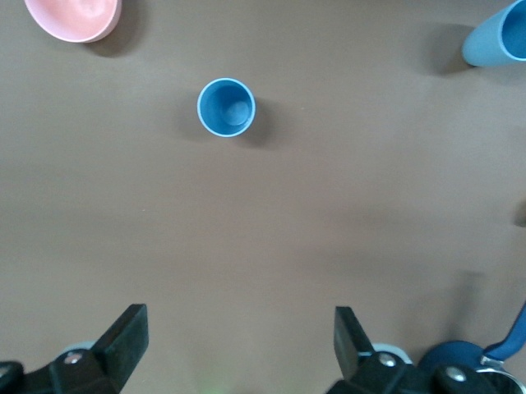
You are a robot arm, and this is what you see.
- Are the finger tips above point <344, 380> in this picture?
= yes
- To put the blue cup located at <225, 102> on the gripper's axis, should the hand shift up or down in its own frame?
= up
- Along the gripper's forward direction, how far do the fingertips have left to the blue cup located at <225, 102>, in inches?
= 15.3
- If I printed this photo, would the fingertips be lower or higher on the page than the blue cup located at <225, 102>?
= lower
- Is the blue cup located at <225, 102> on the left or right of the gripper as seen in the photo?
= left
